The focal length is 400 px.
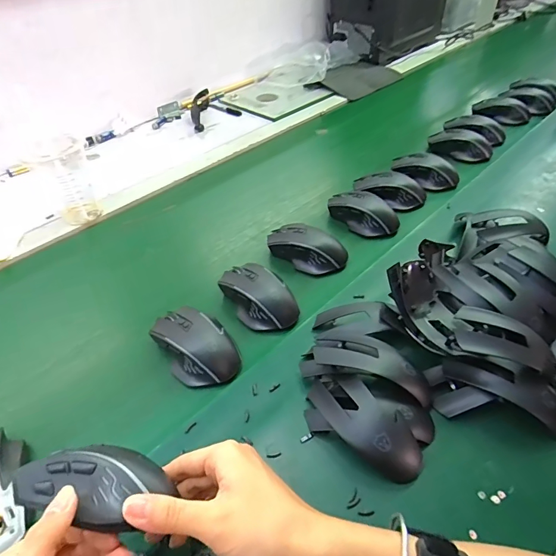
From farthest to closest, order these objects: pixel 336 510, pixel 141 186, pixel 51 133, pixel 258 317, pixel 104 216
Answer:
pixel 51 133 → pixel 141 186 → pixel 104 216 → pixel 258 317 → pixel 336 510

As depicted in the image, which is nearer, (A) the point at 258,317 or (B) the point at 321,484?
(B) the point at 321,484

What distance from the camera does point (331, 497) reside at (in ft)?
1.126

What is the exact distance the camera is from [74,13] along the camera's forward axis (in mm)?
742

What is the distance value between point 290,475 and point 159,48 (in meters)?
0.907

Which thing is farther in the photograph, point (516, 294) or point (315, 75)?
point (315, 75)

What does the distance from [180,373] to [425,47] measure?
4.383 ft

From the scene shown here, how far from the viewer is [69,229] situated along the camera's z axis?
0.646 meters

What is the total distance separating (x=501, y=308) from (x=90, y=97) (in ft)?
2.812

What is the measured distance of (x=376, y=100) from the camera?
3.449 feet

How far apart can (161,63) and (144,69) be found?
4.6 centimetres

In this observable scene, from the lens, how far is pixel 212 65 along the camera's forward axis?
3.334 feet

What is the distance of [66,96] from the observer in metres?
0.805

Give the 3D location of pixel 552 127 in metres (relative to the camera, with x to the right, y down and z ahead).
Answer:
(0.578, -0.317, 0.836)

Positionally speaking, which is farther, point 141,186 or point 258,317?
point 141,186

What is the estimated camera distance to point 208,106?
39.25 inches

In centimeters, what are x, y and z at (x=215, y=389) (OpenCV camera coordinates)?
(-6.7, 12.1, 42.8)

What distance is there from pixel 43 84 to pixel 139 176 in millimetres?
261

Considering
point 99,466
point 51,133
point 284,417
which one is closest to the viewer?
point 99,466

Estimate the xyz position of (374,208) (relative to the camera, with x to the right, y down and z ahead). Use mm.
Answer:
(146, -106, 602)

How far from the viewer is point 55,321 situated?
62.3 cm

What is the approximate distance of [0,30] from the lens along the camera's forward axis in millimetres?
696

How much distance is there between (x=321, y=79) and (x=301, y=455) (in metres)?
0.933
